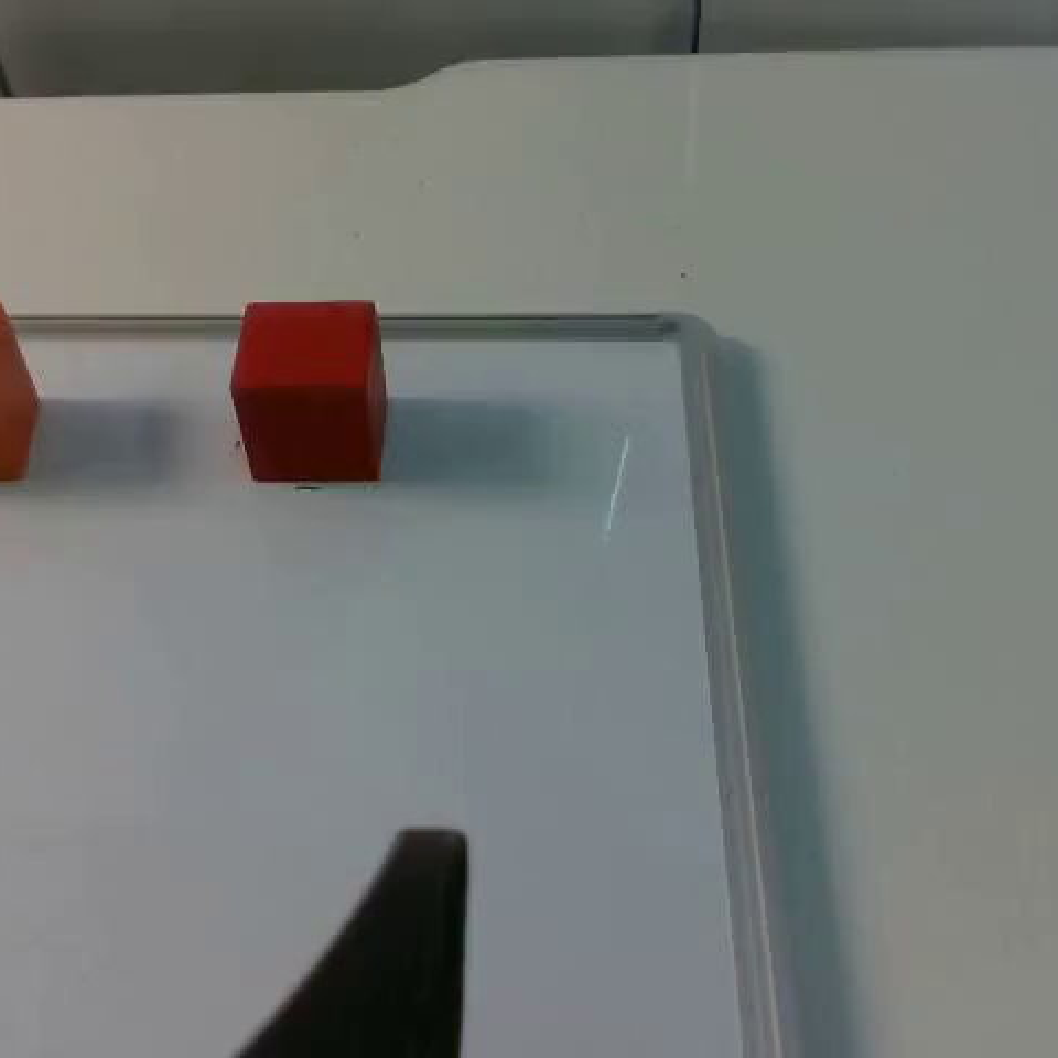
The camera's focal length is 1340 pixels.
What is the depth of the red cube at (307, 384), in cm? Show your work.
Actual span ~ 6.7 cm
Endpoints: (307, 303), (307, 481)
Span in the image = 481 - 303 = 178 px
Depth = focal length * actual span / span in the image = 1340 * 6.7 / 178 = 50.4 cm
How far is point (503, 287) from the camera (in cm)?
60.8
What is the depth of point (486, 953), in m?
0.390
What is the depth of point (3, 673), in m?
0.464
